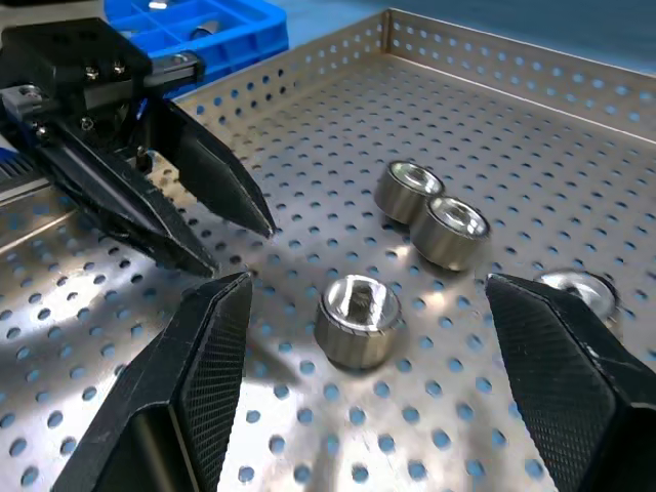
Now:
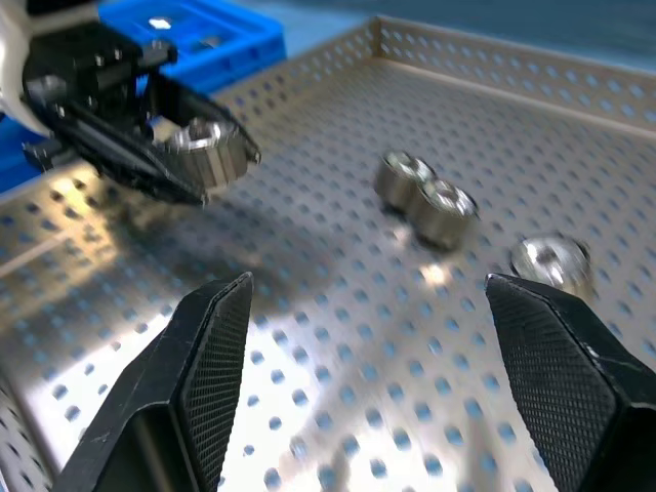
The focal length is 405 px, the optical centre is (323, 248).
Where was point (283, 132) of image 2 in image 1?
[281, 131]
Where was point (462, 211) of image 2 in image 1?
[472, 230]
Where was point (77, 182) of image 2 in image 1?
hidden
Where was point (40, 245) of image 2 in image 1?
[4, 245]
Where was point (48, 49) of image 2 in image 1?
moved
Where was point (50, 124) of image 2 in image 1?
moved
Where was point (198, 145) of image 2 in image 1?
moved
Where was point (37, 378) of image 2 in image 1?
out of view
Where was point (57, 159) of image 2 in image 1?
moved
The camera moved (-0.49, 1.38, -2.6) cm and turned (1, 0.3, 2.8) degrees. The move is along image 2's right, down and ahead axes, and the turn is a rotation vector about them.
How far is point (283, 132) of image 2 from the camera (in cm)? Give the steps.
Same point in image 1: (281, 131)
Lens distortion: small
Corrected for the turn = (281, 131) rotated by (-1, -0.3, -2.8) degrees = (274, 141)
Disparity in x = 274 - 283 = -9 px, too small to triangulate
Depth by eye ≈ 34.5 cm
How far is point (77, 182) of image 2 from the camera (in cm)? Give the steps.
Same point in image 1: hidden, so can't triangulate
Depth by eye ≈ 29.1 cm
